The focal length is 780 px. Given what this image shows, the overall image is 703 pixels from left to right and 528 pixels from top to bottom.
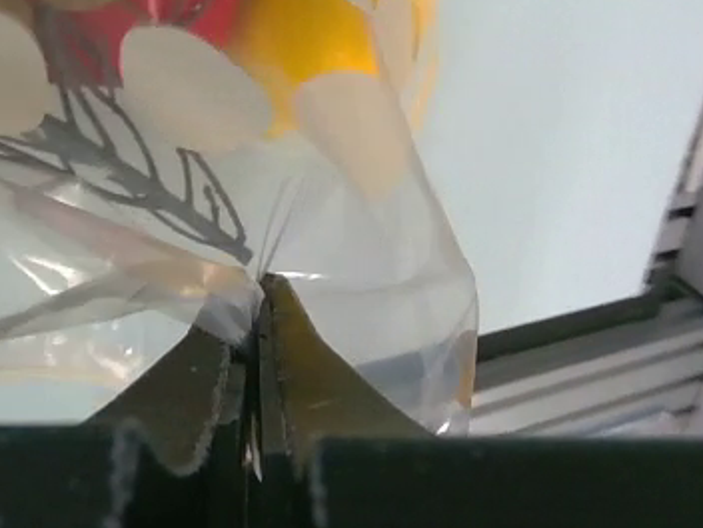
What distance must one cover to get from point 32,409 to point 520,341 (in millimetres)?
269

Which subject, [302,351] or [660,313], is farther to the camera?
[660,313]

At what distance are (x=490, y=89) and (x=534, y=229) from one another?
3.56 inches

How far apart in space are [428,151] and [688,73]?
144 millimetres

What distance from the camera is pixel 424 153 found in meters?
0.345

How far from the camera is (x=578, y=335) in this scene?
487mm

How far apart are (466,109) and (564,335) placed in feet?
0.630

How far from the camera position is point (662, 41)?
14.65 inches

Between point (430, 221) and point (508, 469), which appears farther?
point (430, 221)

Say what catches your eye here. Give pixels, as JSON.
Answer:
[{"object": "zip-top bag", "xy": [14, 175]}]

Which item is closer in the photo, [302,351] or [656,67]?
[302,351]

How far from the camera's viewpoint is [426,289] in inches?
14.87

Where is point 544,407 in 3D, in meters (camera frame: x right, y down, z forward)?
(0.114, 0.085, 0.495)

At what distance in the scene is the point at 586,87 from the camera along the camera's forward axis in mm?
365

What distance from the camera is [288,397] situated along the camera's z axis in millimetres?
89

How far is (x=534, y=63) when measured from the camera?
34.4cm

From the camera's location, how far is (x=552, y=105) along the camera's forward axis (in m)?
0.362

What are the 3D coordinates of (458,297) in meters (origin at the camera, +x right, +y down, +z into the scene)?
(0.052, 0.016, 0.401)
